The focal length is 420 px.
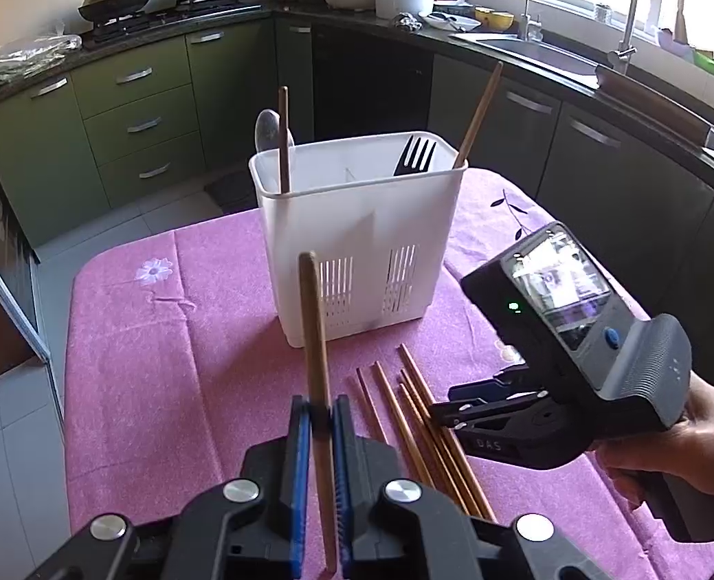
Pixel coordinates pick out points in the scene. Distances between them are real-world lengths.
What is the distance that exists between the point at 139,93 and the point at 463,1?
1.250m

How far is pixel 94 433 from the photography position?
0.928 ft

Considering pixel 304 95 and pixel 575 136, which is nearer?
pixel 575 136

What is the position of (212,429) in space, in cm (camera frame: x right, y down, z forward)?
(-11.0, 10.7, 30.0)

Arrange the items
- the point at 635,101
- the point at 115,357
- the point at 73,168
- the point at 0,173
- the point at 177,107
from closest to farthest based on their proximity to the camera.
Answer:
the point at 115,357
the point at 635,101
the point at 0,173
the point at 73,168
the point at 177,107

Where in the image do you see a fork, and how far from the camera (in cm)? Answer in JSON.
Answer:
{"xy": [416, 155], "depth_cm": 31.9}

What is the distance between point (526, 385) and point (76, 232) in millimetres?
1867

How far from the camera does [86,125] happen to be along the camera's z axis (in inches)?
50.97

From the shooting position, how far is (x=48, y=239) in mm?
1456

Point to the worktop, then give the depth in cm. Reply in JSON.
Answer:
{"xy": [158, 378], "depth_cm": 32.8}

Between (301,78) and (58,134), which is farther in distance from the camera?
(301,78)

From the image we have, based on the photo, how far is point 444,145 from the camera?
30.5cm

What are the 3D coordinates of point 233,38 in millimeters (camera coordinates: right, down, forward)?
(-480, -1046, 1468)

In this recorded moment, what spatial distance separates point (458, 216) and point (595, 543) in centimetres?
39.2

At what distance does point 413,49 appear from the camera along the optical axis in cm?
107.8

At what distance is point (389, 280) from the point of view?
1.090ft

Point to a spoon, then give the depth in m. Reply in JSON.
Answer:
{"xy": [269, 131], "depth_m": 0.279}

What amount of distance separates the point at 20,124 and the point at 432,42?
1.432m

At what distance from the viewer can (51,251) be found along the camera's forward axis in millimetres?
1493

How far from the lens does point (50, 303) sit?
1.312 m
